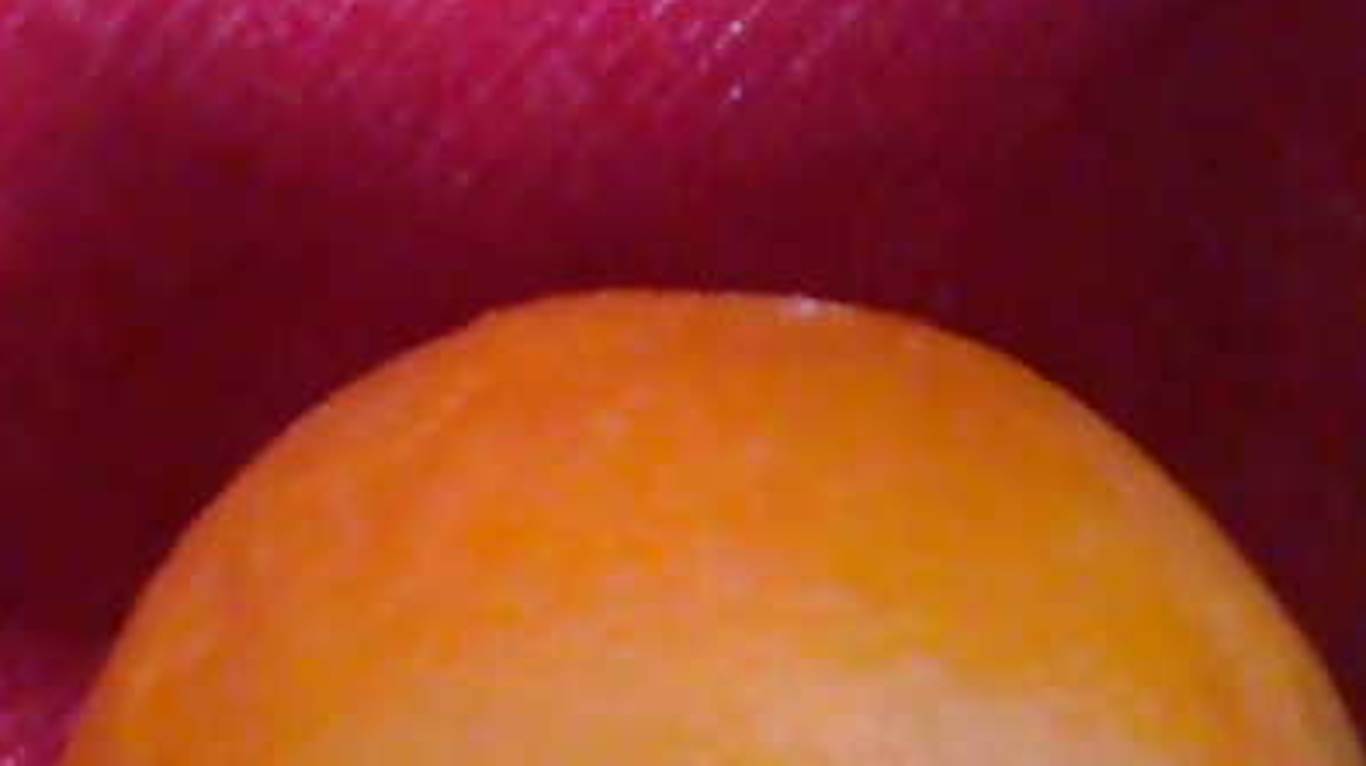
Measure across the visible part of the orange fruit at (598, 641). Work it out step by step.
Actual span ≈ 5.9 cm
Opposite edges: (119, 641), (1305, 641)
Span in the image = 1305 - 119 = 1186 px
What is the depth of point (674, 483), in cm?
9.7
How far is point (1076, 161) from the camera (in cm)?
13.5
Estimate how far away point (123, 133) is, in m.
0.13
